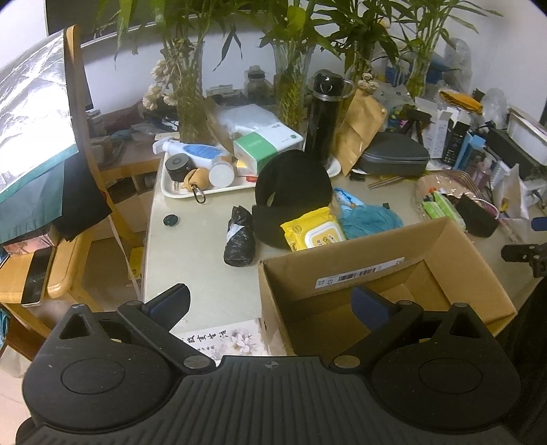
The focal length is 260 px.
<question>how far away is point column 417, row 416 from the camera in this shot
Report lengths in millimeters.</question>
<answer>~36 mm</answer>
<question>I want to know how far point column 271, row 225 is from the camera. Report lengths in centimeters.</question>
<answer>~41.6 cm</answer>
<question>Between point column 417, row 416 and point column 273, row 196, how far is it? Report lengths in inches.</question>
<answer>~17.4 in</answer>
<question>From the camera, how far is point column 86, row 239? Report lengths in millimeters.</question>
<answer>~516 mm</answer>
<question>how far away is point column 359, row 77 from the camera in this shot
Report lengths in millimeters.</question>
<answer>~608 mm</answer>
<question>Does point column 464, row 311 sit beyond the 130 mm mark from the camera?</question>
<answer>no</answer>
